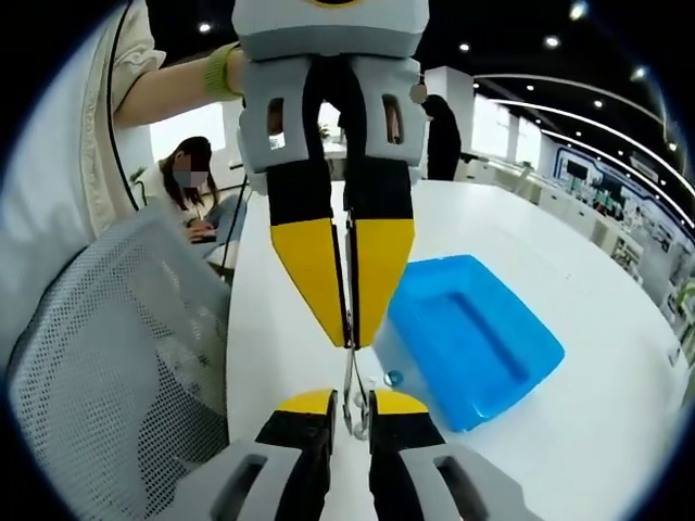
What's the distance from my viewpoint to pixel (403, 180)?
7.5 cm.
I want to know how far pixel (182, 197) is from the camera.
82.5 cm.
The blue container near (468, 338) farther than pixel (437, 401) by?
5.1 cm.
Estimate how far from the lens pixel (319, 342) is.
21.7 cm.
